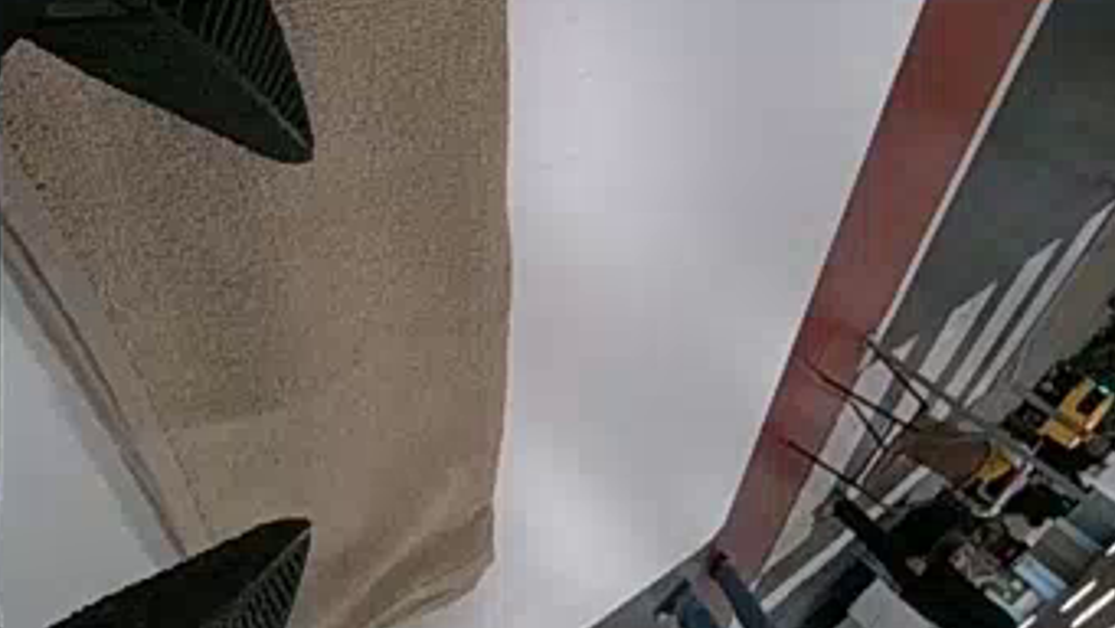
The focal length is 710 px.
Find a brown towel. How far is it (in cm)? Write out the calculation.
Location: (273, 302)
Opposite edges: (36, 310), (507, 304)
Size in pixels = √((507 − 36)² + (310 − 304)²) = 471 px
Physical size ≈ 18.5 cm
Distance from the camera = focal length × physical size ÷ size in pixels = 710 × 18.5 ÷ 471 = 27.9 cm
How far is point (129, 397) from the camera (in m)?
0.261
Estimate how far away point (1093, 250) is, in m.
5.673
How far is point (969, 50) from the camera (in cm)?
240.9
